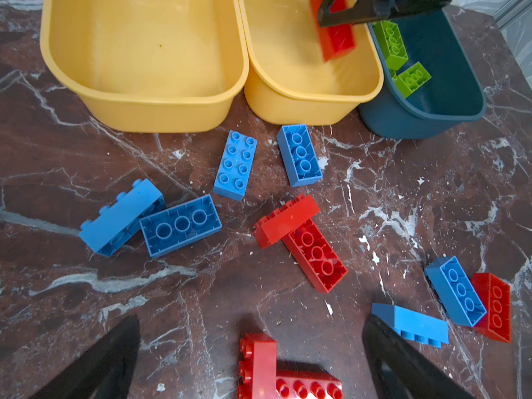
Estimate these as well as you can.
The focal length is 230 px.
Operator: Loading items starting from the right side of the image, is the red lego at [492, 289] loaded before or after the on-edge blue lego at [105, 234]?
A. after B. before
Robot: B
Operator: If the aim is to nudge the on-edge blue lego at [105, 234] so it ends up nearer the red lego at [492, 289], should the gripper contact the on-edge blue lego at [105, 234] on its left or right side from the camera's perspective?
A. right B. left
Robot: B
